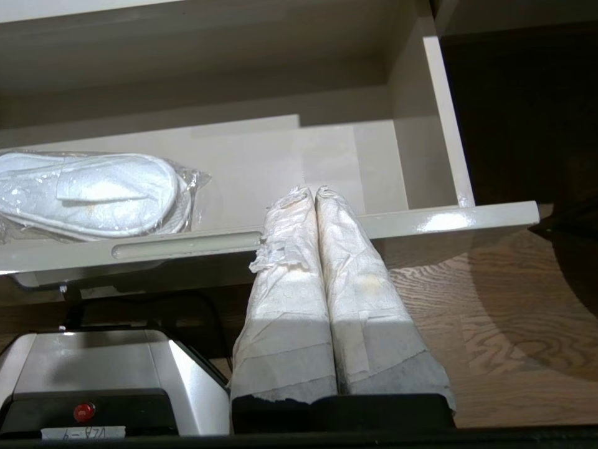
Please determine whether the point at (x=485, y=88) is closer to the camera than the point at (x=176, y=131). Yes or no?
No.
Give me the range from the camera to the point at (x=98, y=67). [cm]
52.2
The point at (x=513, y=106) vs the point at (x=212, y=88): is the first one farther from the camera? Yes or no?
Yes.
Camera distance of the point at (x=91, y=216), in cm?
48.0
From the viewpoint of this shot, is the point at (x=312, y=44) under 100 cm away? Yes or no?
Yes.
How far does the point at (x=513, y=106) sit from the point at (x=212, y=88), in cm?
81.0
